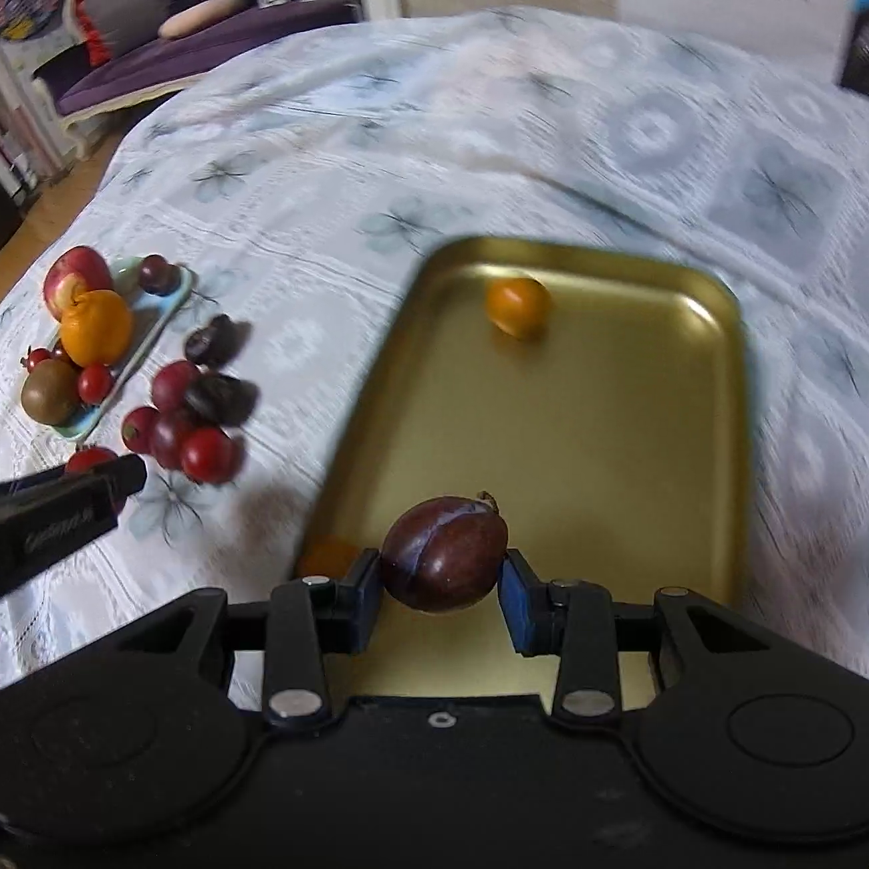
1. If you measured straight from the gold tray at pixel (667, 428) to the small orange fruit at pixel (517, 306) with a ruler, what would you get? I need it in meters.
0.116
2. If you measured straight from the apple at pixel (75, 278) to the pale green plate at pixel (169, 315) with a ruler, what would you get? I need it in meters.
0.106
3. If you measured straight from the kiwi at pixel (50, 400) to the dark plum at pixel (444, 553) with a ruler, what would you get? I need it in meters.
0.390
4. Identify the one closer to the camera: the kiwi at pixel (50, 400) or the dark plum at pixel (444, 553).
dark plum
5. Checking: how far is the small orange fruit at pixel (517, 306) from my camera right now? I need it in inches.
11.5
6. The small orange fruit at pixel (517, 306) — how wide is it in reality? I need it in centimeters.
4.0
